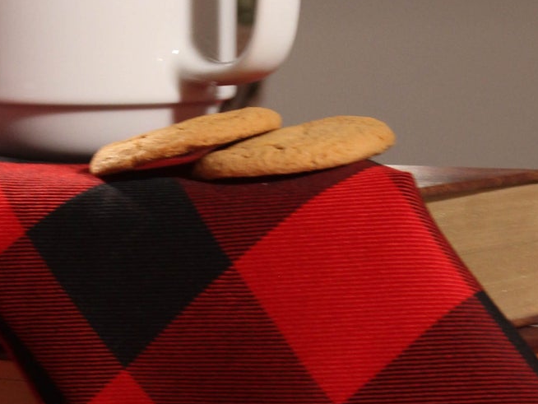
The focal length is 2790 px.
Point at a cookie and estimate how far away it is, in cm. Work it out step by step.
Position in the image: (301, 147)
Edges: (194, 169), (391, 130)
Span in the image = √((391 - 194)² + (169 - 130)²) = 201 px
Real span ≈ 6.1 cm
Distance from the camera = focal length × real span / span in the image = 2790 × 6.1 / 201 = 84.7 cm
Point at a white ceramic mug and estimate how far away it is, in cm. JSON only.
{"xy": [99, 3], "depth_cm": 86.6}
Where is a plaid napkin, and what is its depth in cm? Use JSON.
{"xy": [289, 365], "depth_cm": 82.7}
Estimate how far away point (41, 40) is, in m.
0.869
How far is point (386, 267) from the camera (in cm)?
83.1
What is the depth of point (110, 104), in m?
0.873
